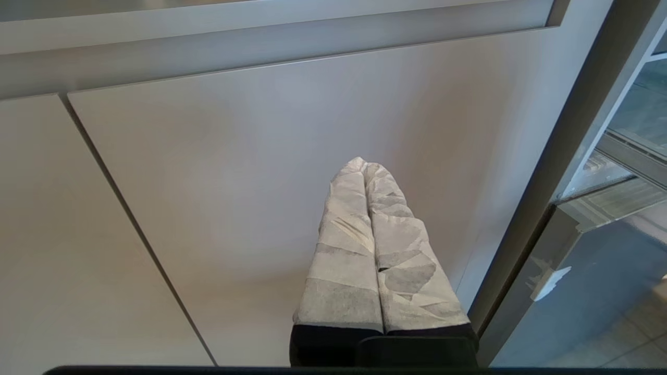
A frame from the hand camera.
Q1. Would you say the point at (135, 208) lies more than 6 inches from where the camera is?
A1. yes

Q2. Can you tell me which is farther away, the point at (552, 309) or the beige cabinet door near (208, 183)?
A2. point at (552, 309)

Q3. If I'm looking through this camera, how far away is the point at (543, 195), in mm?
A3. 548

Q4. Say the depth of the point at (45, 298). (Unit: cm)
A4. 34.0

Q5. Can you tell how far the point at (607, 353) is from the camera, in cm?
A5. 112.3

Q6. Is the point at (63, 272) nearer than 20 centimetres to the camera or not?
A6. no

